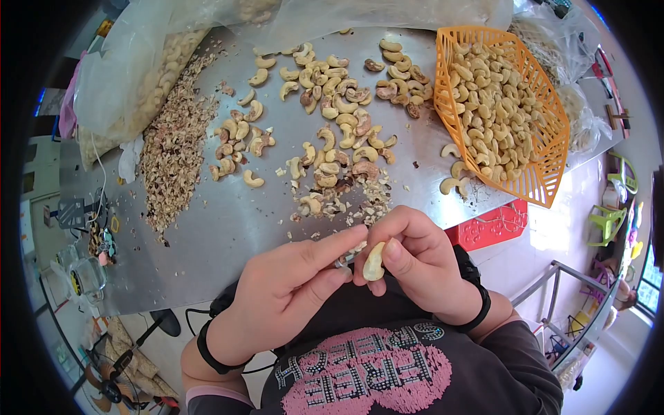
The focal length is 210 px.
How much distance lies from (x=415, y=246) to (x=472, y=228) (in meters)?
0.412

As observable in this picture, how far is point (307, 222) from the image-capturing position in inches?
9.20

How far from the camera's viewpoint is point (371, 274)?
141 mm

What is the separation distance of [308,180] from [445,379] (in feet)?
0.810

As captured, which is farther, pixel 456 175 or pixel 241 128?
pixel 456 175

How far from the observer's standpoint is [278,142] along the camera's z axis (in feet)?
0.719

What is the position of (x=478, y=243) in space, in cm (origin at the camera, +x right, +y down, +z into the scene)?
(35.2, 6.4, 48.0)

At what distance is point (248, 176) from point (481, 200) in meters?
0.287

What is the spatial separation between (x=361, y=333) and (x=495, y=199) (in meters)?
0.247

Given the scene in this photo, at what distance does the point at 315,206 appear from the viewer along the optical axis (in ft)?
0.730

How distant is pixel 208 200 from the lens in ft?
0.745

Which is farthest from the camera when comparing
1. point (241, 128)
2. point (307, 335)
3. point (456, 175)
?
point (307, 335)

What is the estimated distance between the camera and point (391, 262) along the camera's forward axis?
0.136 meters

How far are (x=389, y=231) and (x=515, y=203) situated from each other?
1.787 feet

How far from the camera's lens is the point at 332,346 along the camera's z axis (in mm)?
210

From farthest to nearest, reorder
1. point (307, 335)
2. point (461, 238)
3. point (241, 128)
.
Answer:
point (461, 238) → point (307, 335) → point (241, 128)

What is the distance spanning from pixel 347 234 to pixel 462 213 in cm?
17.9

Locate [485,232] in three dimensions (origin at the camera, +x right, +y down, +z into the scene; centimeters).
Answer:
(37.1, 3.4, 47.3)

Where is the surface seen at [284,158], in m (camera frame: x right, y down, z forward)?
(-0.067, -0.067, 0.222)

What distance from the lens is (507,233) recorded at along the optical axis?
479mm

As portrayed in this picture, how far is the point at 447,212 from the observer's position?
0.780 ft
